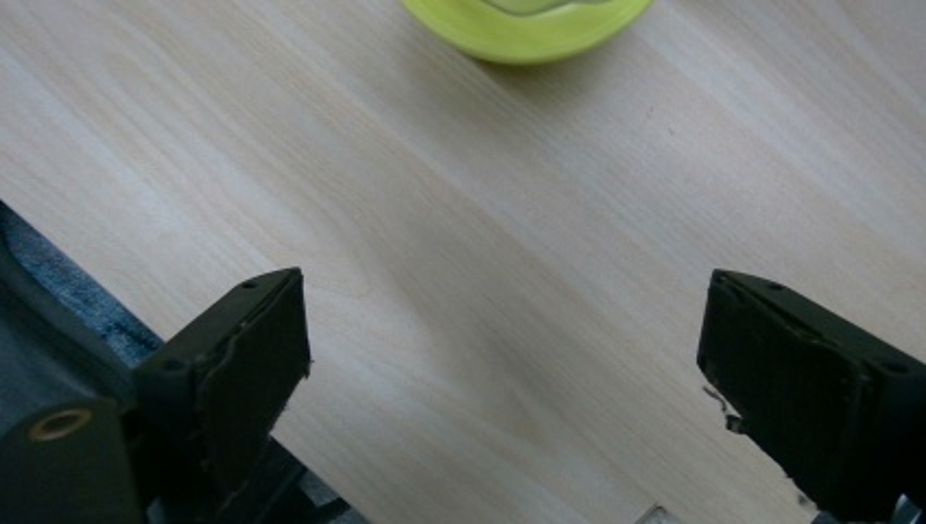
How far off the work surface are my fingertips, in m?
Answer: about 0.052 m
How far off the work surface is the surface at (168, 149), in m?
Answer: about 0.000 m
